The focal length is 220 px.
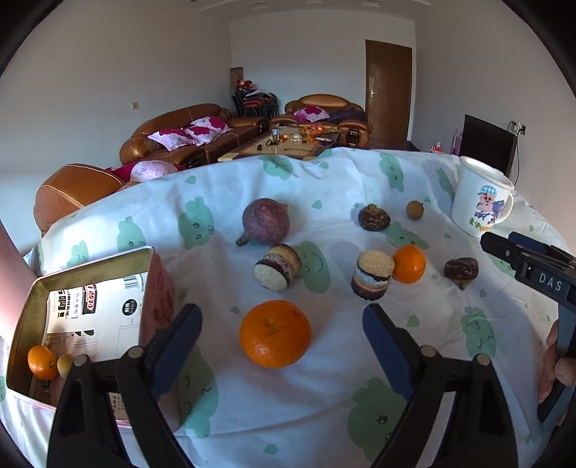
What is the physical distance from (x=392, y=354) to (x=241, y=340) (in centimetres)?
9.4

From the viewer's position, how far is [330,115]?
117.51 inches

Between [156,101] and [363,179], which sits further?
[156,101]

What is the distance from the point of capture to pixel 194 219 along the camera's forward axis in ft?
0.798

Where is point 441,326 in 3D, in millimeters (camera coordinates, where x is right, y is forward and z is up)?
(136, 143, -69)

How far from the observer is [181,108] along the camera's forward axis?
2356mm

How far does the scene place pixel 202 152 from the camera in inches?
77.27

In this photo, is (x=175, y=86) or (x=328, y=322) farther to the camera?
(x=175, y=86)

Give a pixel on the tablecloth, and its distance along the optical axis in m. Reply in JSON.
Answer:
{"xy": [324, 414], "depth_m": 0.106}

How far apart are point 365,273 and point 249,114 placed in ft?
13.322

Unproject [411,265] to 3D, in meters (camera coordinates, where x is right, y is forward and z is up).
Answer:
(0.111, 0.167, -0.016)

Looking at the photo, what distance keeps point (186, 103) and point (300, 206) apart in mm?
3431

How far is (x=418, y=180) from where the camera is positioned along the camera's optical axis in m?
0.291

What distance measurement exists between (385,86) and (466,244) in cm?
436.8

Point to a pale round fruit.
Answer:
[66, 364]

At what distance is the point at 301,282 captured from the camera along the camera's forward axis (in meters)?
0.197

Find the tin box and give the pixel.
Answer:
[32,316]

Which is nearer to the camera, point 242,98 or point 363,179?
point 363,179

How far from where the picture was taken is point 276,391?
12.0cm

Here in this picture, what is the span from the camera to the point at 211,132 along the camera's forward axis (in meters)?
2.310
